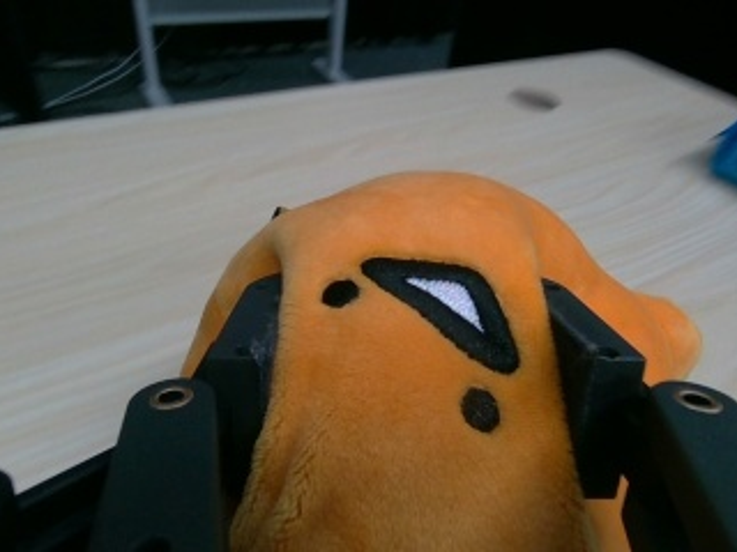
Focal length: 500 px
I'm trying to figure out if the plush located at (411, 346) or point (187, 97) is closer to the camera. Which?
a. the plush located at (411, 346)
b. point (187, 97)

a

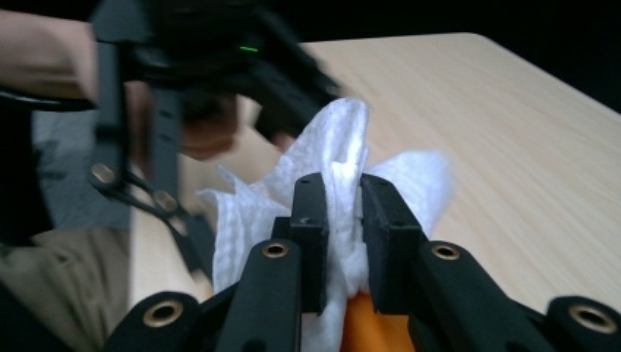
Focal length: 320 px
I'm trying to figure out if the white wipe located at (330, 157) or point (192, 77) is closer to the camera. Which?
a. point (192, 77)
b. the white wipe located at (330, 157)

b

